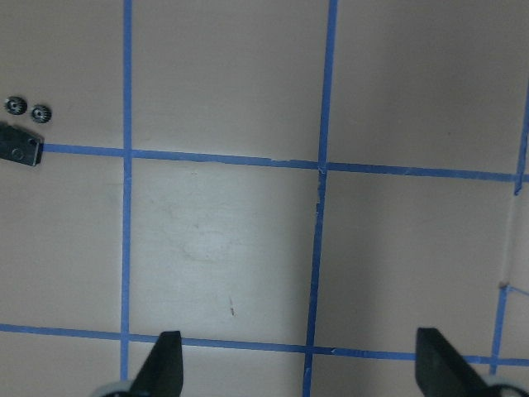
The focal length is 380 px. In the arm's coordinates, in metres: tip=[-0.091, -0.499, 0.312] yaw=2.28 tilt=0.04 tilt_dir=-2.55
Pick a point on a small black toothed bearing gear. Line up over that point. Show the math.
Small black toothed bearing gear: pixel (41, 113)
Where the gripper would land: (277, 226)
Offset right in the picture: about -0.282 m
Offset up in the picture: about 0.143 m
Picture right, in the arm's axes = (cos(yaw), sin(yaw)) = (cos(2.28), sin(2.28)) = (-0.651, 0.759)
Picture up, in the arm's axes = (-sin(yaw), cos(yaw)) = (-0.759, -0.651)
Move = offset right * picture right + offset up * picture up = -0.282 * (-0.651, 0.759) + 0.143 * (-0.759, -0.651) = (0.075, -0.307) m
New position = tip + move = (-0.091, -0.499) + (0.075, -0.307) = (-0.016, -0.806) m
Length of the move = sqrt(0.075^2 + (-0.307)^2) = 0.316 m
Lined up already (within 0.02 m)? 0.316 >= 0.02, so no
